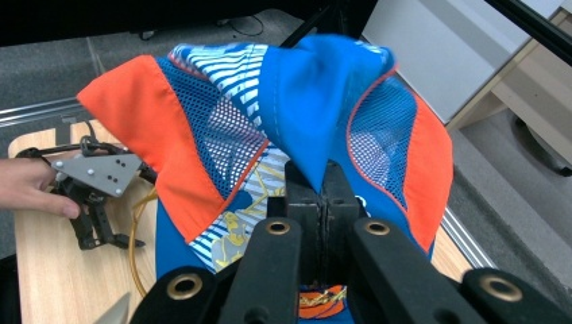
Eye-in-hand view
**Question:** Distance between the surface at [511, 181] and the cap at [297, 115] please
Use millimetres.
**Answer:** 1732 millimetres

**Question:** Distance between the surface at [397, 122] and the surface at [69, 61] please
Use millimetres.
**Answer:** 1664 millimetres

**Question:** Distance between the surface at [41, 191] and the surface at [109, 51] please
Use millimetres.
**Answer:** 1356 millimetres

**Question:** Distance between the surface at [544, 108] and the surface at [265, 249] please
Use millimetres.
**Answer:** 1458 millimetres

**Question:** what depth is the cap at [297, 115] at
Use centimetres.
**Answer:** 10 centimetres

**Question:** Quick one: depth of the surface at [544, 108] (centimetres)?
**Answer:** 111 centimetres

